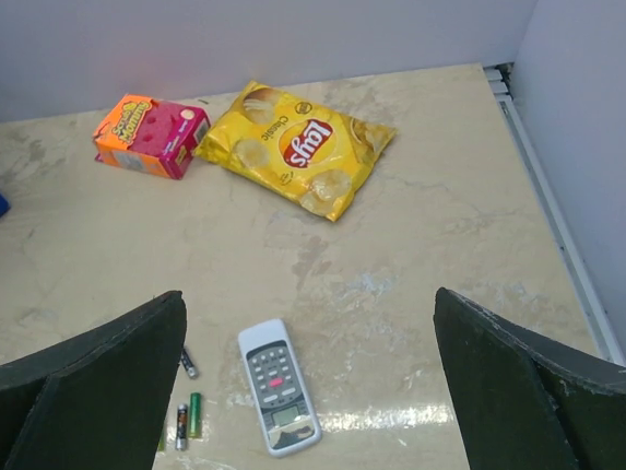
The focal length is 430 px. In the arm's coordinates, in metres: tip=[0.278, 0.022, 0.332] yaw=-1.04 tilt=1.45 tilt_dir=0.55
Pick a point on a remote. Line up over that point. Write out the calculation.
Remote: pixel (287, 418)
Going straight down, the gripper lands at: (348, 440)
Gap right in the picture ≈ -0.058 m
Gap up in the picture ≈ 0.019 m
Picture right, in the arm's axes = (cos(yaw), sin(yaw)) = (cos(-1.04), sin(-1.04)) = (0.506, -0.862)
Picture up, in the arm's axes = (-sin(yaw), cos(yaw)) = (0.862, 0.506)
Move = gap right × picture right + gap up × picture up = -0.058 × (0.506, -0.862) + 0.019 × (0.862, 0.506) = (-0.013, 0.060) m
Goal = tip + move = (0.278, 0.022) + (-0.013, 0.060) = (0.265, 0.082) m
Length of the move = √((-0.013)² + 0.060²) = 0.061 m
Lined up to begin with (within 0.02 m)? 0.061 ≥ 0.02, so no
